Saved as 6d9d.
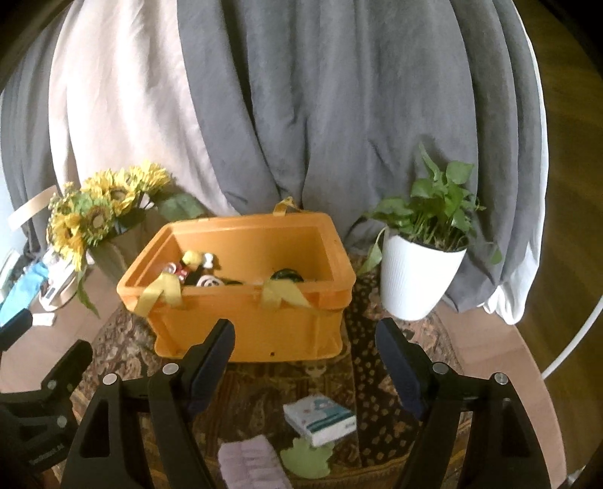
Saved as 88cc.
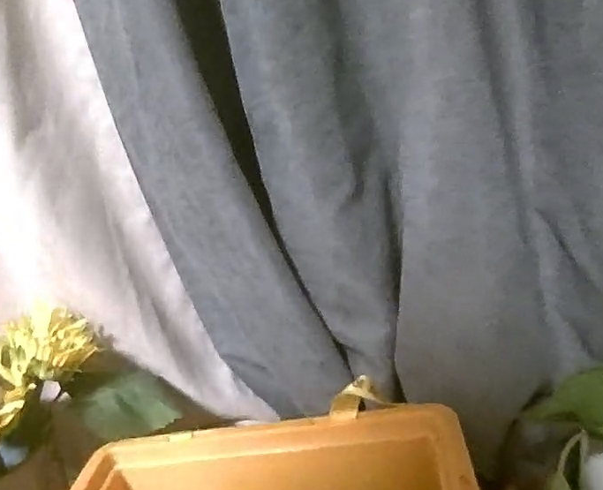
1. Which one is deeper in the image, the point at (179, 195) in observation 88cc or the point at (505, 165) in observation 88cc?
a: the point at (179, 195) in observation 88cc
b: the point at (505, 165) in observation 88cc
a: the point at (179, 195) in observation 88cc
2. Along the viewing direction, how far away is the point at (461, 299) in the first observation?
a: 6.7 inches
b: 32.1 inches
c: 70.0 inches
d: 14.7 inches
d: 14.7 inches
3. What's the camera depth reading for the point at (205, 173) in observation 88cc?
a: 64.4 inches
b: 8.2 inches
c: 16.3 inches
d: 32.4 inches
c: 16.3 inches
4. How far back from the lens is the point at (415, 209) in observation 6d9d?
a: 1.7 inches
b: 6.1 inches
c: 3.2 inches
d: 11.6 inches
d: 11.6 inches
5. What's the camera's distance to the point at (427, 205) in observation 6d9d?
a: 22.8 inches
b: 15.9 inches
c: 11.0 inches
c: 11.0 inches
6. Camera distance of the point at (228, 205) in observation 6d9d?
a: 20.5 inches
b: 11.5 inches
a: 20.5 inches
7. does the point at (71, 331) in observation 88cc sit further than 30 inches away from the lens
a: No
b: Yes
a: No
